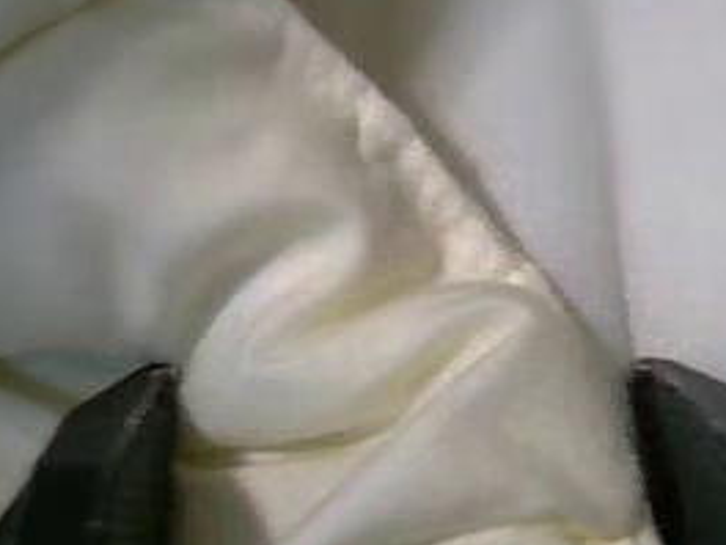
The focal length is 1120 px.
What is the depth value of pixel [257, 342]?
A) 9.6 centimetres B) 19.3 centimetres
A
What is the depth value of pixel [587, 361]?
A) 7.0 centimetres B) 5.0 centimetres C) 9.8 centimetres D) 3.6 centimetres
C
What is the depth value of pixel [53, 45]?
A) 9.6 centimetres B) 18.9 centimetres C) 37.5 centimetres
A
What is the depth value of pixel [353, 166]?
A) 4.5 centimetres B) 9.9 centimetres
B
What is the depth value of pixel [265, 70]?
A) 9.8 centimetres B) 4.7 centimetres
A
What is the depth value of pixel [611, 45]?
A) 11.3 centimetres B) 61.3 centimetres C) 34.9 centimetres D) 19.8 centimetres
A
